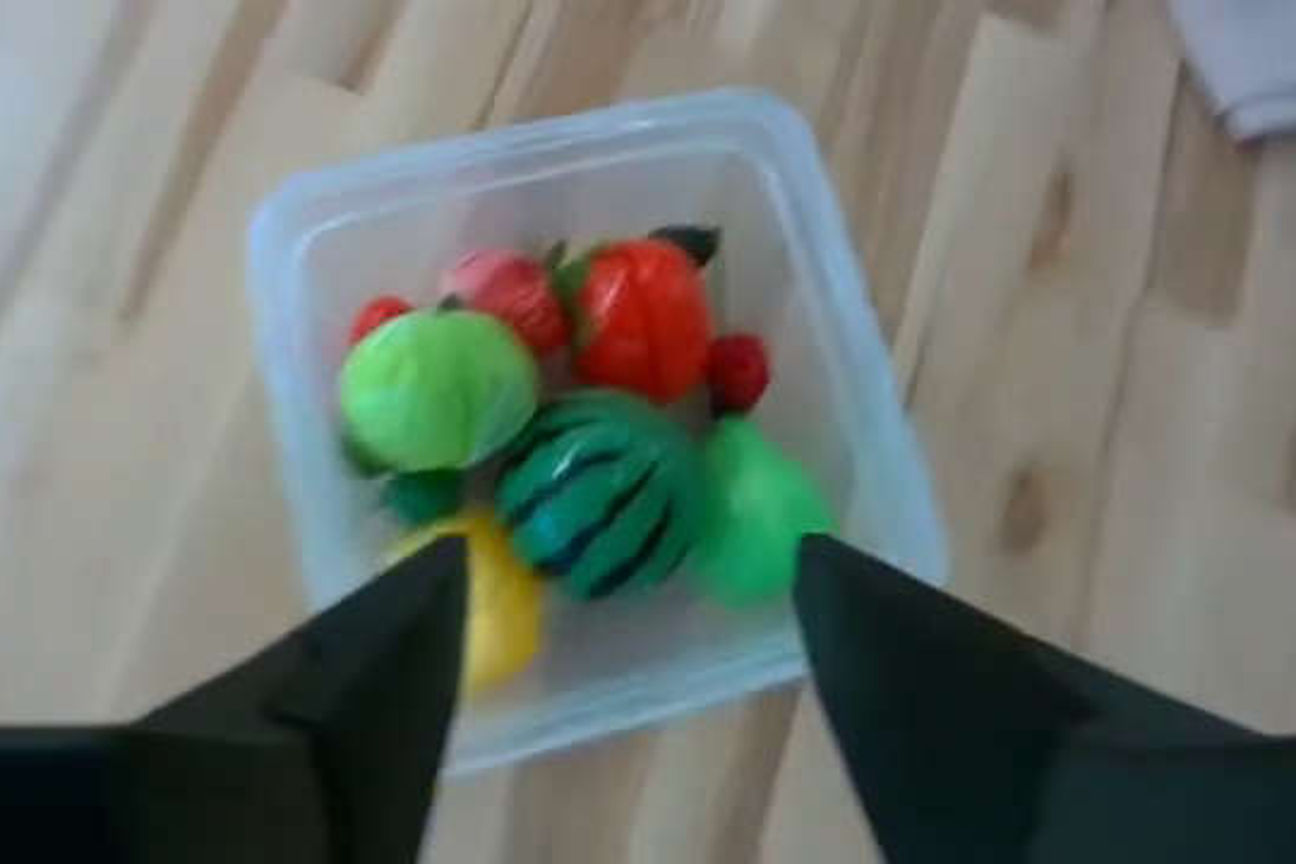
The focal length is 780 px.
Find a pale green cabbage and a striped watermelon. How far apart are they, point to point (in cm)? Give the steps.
Pale green cabbage: at (438, 392), depth ≈ 20.5 cm
Striped watermelon: at (596, 481), depth ≈ 21.5 cm
Offset across the image ≈ 4.8 cm
Depth offset = 21.5 - 20.5 = 1.0 cm
Straight-line distance = sqrt(offset across the image^2 + depth offset^2) = sqrt(4.8^2 + 1.0^2) = 4.9 cm
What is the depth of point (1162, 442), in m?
0.301
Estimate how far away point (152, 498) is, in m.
0.267
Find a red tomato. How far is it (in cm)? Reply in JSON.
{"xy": [639, 318], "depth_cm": 23.6}
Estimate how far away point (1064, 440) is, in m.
0.297
